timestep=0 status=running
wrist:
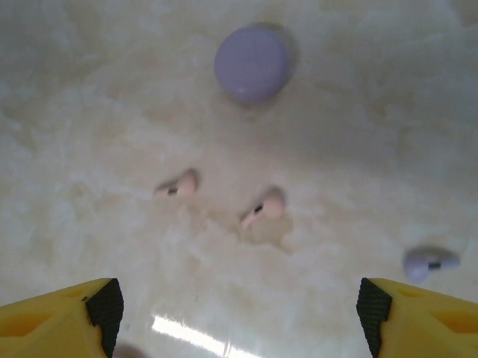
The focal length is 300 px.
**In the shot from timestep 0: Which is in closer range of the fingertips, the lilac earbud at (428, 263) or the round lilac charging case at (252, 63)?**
The lilac earbud is the closer one.

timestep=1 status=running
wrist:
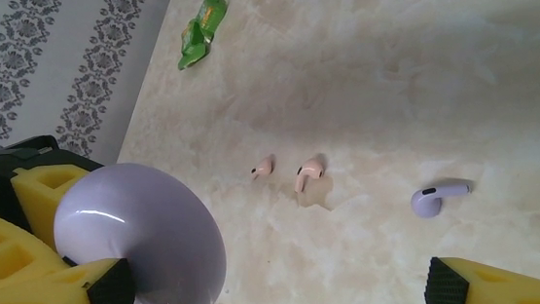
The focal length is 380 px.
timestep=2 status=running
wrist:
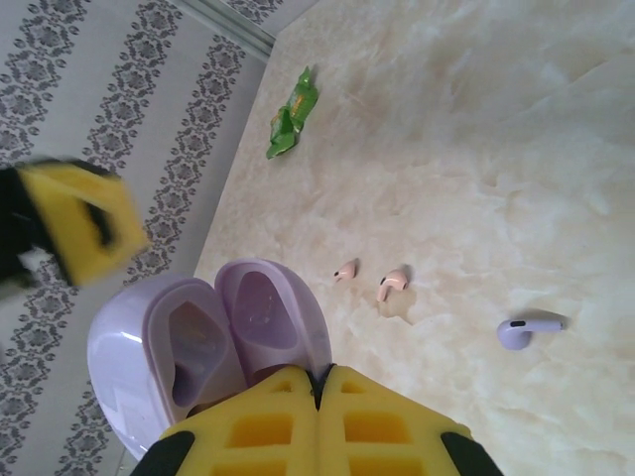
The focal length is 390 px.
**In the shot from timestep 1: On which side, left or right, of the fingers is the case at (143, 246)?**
The answer is left.

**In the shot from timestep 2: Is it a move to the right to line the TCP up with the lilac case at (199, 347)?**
No.

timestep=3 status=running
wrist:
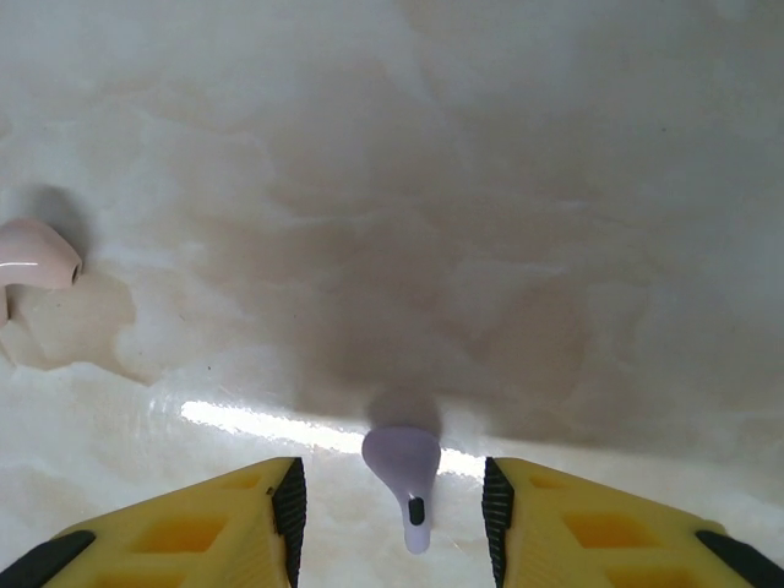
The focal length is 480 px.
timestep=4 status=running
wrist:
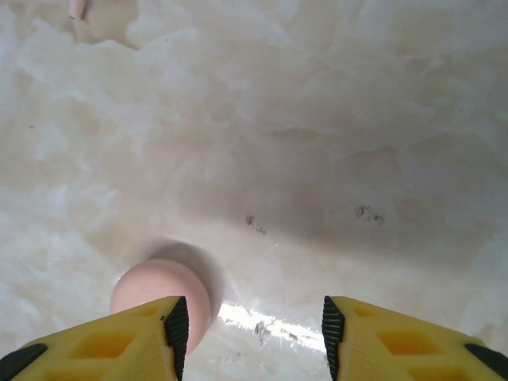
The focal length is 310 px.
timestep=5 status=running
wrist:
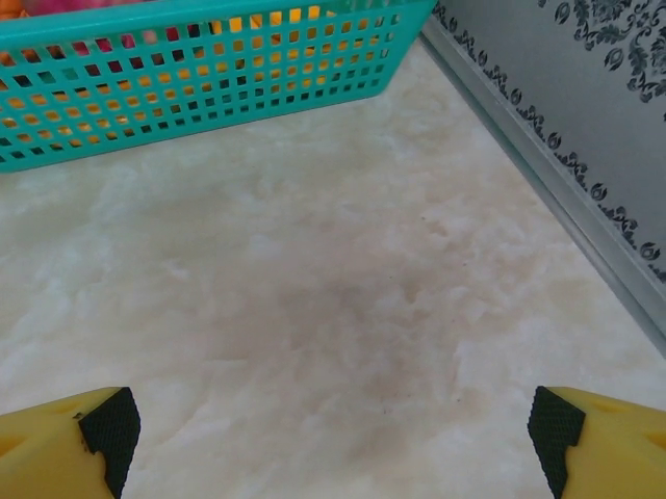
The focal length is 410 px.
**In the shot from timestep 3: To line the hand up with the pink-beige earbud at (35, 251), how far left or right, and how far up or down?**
The move is 7.1 cm left and 4.0 cm up.

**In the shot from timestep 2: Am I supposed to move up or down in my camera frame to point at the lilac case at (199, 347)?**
Head up to aim at the lilac case at (199, 347).

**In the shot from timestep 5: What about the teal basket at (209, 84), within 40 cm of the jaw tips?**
Yes.

